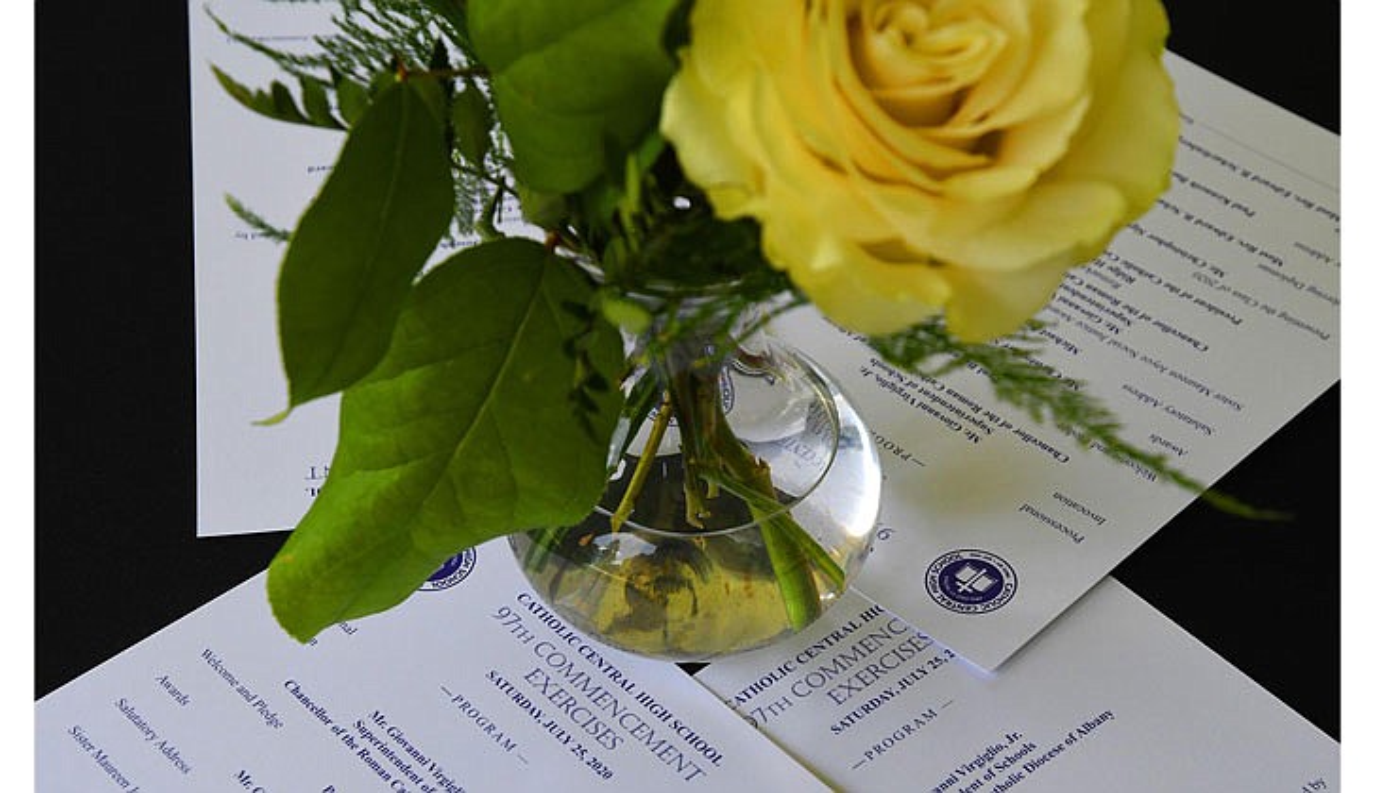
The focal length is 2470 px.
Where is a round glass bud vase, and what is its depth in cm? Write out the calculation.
Location: (714, 503)
Endpoints: (594, 635), (831, 382)
Apparent size = sqrt((831 - 594)**2 + (635 - 382)**2) = 347 px
Physical size ~ 8.5 cm
Depth = focal length * physical size / apparent size = 2470 * 8.5 / 347 = 60.5 cm
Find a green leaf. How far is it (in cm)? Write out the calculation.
Location: (450, 437)
Endpoints: (299, 637), (578, 274)
Apparent size = sqrt((578 - 299)**2 + (637 - 274)**2) = 458 px
Physical size ~ 9.7 cm
Depth = focal length * physical size / apparent size = 2470 * 9.7 / 458 = 52.3 cm
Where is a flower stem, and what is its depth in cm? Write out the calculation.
Location: (643, 465)
Endpoints: (614, 531), (667, 395)
Apparent size = sqrt((667 - 614)**2 + (531 - 395)**2) = 146 px
Physical size ~ 3.5 cm
Depth = focal length * physical size / apparent size = 2470 * 3.5 / 146 = 59.2 cm
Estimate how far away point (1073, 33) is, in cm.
45.8
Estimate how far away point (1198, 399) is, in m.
0.665
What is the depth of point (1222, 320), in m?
0.686
